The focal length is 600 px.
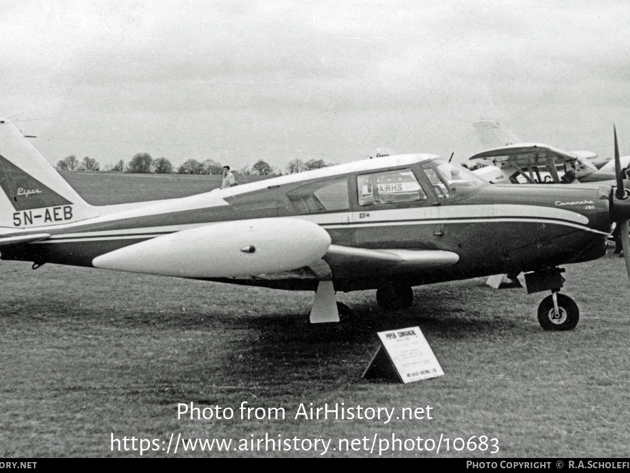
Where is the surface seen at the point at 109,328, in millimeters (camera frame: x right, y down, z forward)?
(-2526, 1137, 7304)

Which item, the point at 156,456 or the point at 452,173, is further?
the point at 452,173

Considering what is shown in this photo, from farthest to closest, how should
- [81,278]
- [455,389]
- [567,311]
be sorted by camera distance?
[81,278]
[567,311]
[455,389]

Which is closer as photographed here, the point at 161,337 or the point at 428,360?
the point at 428,360

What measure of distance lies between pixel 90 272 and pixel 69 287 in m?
1.39

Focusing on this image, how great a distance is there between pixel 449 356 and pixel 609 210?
8.15 ft

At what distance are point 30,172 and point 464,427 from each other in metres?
6.76

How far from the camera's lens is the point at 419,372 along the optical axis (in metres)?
5.21

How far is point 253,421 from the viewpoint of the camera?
4.34 meters

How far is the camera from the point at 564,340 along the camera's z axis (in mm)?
6427

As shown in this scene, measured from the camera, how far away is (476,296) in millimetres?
9178

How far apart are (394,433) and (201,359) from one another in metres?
2.57

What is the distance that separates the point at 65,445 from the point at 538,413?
130 inches

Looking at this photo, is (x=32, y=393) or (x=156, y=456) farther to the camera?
(x=32, y=393)

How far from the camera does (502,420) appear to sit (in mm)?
4247

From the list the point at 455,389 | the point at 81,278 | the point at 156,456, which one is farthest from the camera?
the point at 81,278

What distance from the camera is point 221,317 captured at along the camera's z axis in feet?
26.4

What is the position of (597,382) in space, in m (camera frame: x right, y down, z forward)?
(2.38, 1.23, 5.07)

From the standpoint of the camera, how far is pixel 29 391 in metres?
5.00

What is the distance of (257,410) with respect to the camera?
4.54 metres

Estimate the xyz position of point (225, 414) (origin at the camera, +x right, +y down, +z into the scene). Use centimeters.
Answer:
(-67, 134, 449)

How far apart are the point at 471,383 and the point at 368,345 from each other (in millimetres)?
1573

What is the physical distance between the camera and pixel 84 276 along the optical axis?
11.0m
